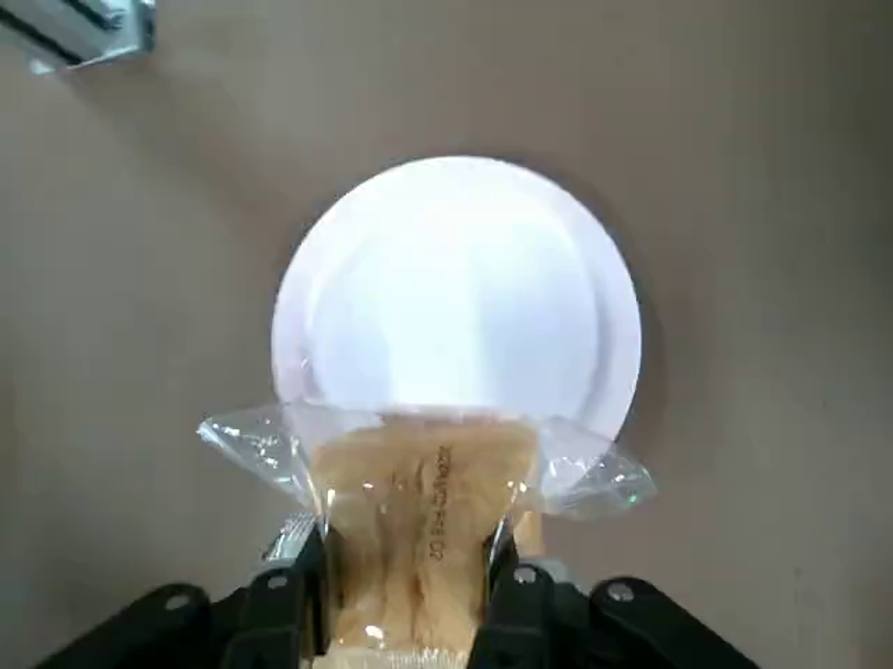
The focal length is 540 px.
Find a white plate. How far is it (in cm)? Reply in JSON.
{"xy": [456, 282], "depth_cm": 28.1}
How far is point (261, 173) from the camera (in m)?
0.31
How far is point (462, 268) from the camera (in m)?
0.28
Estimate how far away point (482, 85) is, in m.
0.29
